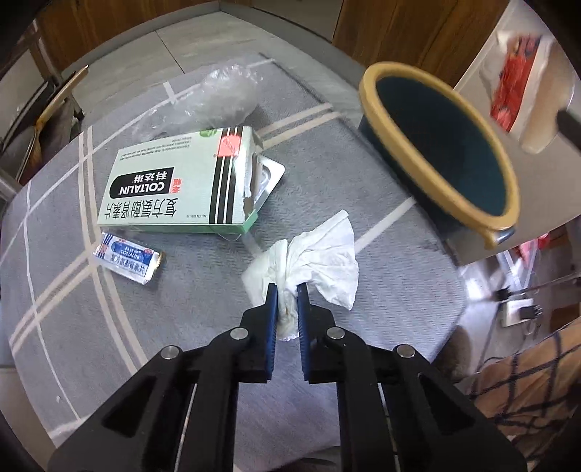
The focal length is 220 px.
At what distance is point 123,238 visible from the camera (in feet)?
0.47

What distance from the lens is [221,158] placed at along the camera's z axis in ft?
0.44

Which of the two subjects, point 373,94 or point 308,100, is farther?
point 308,100

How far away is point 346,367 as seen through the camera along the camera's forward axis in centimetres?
6.1

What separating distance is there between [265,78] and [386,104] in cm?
18.1

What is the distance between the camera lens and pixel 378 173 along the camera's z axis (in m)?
0.18

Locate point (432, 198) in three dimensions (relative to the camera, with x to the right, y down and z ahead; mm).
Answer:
(122, -34, 157)

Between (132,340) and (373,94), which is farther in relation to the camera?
(373,94)

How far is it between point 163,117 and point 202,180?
13.0 centimetres

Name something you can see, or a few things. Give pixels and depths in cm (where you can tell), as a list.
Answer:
- clear plastic bag (222,94)
- grey checked tablecloth (73,327)
- torn green Coltalin medicine box (174,185): 13.2 cm
- small blue blister pack (129,258): 12.9 cm
- bin (508,174)
- crumpled white tissue (323,254): 13.2 cm

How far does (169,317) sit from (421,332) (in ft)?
0.62

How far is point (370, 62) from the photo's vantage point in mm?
449

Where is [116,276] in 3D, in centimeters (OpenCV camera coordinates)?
(-13.4, 3.0, 13.5)

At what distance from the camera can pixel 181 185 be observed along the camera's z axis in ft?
0.43

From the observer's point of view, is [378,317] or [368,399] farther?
[378,317]

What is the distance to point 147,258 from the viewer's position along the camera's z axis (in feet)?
0.43

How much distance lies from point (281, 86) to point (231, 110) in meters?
0.09

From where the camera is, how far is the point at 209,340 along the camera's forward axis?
130 mm
